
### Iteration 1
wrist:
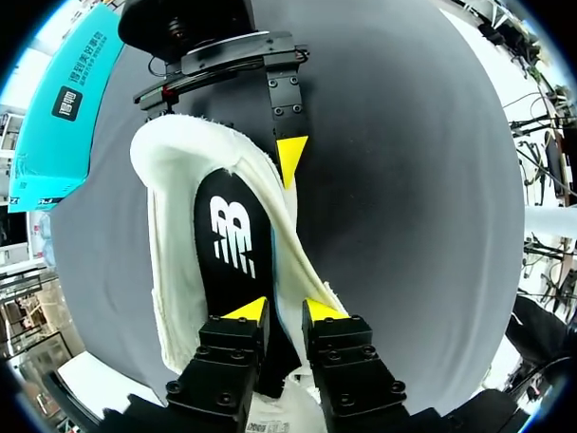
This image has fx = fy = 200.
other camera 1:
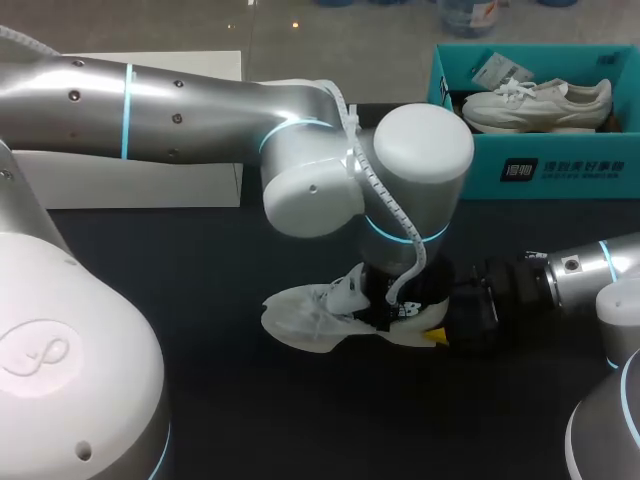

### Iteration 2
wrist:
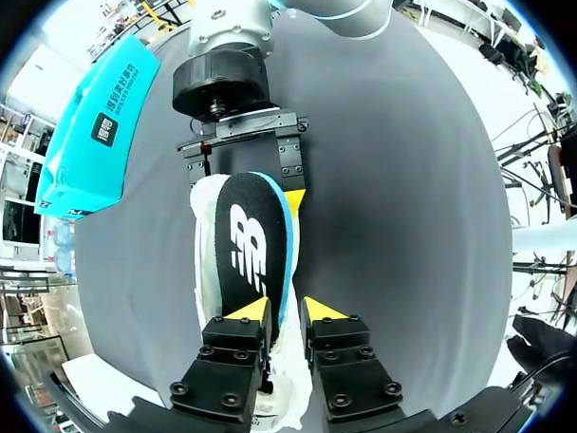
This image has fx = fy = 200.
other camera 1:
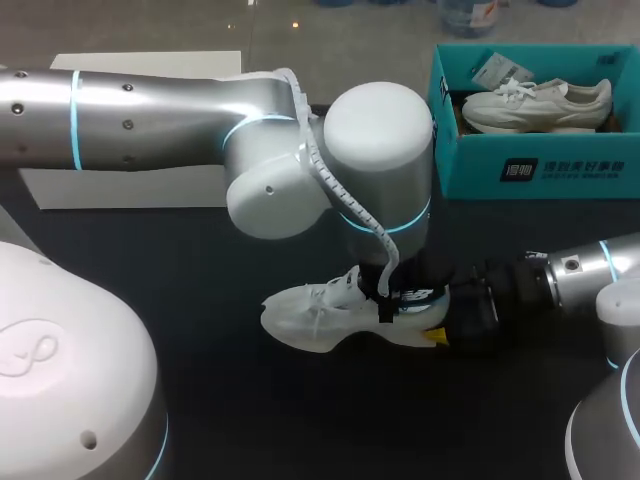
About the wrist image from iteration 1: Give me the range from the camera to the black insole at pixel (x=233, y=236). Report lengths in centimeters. It's 13 centimetres away.
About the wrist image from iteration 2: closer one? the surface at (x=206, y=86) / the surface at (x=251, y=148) Pretty sure it's the surface at (x=206, y=86).
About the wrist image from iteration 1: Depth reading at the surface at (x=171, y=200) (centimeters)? It's 10 centimetres away.
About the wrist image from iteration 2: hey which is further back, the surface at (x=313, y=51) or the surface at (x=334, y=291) the surface at (x=313, y=51)
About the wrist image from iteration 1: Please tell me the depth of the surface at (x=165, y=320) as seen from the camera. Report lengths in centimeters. Looks like 9 centimetres.
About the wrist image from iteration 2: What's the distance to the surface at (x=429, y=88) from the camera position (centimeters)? 22 centimetres, roughly.
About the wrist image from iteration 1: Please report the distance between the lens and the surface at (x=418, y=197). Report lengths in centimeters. The surface at (x=418, y=197) sits about 16 centimetres away.
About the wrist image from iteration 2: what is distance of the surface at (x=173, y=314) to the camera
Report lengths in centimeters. Looks like 23 centimetres.
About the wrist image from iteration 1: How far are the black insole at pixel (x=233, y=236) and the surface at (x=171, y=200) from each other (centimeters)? It comes to 5 centimetres.
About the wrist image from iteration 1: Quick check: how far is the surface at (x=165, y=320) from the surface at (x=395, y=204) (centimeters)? The distance is about 20 centimetres.
